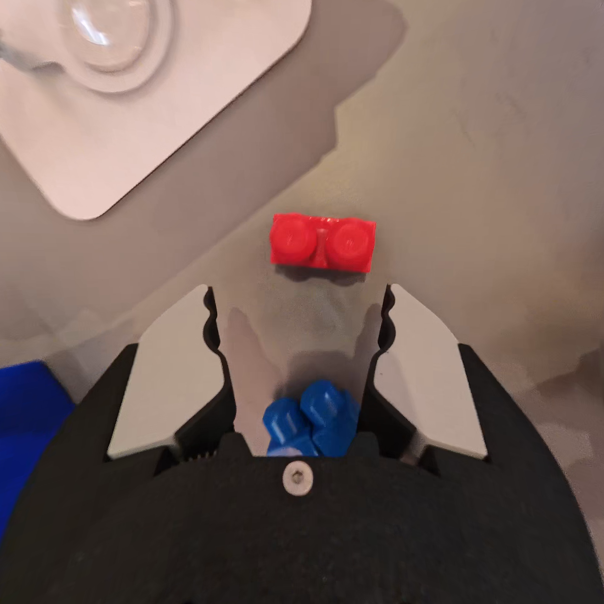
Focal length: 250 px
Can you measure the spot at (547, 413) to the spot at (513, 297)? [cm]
roughly 8.6 cm

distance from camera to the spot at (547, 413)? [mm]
Around 175 mm.

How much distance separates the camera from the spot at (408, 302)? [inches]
Around 4.2 in.

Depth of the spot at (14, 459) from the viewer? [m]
Somewhere near 0.156 m.

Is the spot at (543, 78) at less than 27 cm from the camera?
yes

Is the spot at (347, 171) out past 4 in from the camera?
yes

